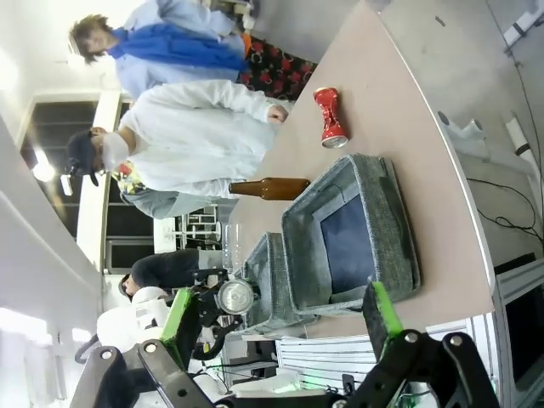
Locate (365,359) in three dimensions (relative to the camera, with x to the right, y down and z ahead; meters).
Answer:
(0.245, 0.391, 0.719)

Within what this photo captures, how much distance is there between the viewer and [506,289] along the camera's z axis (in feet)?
1.441

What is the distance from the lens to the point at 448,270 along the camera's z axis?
0.360 metres

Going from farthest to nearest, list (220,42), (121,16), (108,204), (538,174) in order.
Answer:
(108,204), (121,16), (220,42), (538,174)

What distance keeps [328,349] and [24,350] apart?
2624mm

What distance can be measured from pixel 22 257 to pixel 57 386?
4.624 ft

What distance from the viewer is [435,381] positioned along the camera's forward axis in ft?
0.275

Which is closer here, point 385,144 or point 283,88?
point 385,144

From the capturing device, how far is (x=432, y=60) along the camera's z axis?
4.467 ft

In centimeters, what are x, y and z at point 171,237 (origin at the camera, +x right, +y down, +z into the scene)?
(-168.9, 46.2, 494.8)

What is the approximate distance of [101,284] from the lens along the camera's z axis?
5.084m

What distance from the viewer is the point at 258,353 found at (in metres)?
2.404

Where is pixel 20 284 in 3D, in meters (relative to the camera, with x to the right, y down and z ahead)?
(-2.268, 0.670, 2.057)

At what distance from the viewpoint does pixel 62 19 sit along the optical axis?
2.623 m

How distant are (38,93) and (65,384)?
492.0 centimetres

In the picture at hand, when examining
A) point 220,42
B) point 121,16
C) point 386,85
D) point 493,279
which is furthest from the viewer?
point 121,16

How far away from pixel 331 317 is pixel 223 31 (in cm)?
130.9

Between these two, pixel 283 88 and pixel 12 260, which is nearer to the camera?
pixel 283 88

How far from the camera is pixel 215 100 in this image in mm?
1053

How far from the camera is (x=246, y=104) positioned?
104.6cm

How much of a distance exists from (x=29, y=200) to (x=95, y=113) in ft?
11.493

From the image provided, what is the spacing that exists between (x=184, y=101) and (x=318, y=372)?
1051mm
